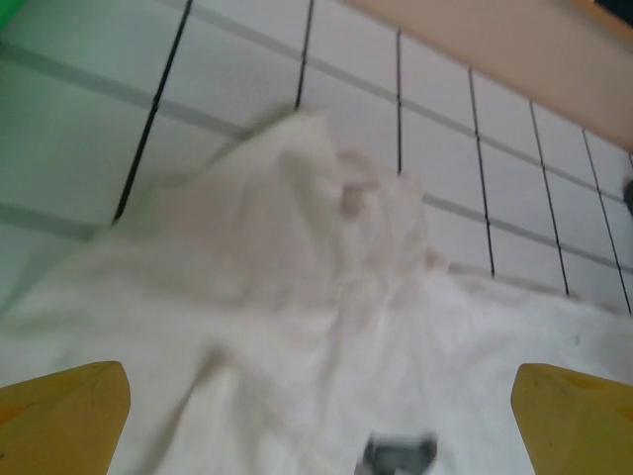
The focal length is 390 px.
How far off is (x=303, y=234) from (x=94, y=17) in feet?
0.67

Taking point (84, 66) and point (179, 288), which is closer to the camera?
point (179, 288)

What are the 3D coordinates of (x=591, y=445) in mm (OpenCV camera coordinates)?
(49, 37, 69)

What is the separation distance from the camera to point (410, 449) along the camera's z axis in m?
0.25

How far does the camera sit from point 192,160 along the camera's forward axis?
0.26m

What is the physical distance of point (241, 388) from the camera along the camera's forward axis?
22.2 cm

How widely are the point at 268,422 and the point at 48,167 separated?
19.0 centimetres

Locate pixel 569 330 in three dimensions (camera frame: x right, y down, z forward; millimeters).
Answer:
(237, 84, 361)

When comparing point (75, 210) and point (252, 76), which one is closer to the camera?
point (75, 210)

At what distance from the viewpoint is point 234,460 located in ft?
0.68

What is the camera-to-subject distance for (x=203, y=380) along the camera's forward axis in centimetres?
21.5

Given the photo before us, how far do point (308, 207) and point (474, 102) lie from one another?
262mm

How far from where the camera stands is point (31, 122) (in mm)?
223

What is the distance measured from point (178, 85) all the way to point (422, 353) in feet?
0.85

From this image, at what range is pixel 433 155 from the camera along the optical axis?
365mm

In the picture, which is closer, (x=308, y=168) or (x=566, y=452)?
(x=566, y=452)

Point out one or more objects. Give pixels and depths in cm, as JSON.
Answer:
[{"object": "small grey label", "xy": [398, 455], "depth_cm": 24.6}, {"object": "off-white t-shirt", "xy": [326, 327], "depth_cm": 25.8}]

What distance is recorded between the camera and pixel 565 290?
1.247 feet
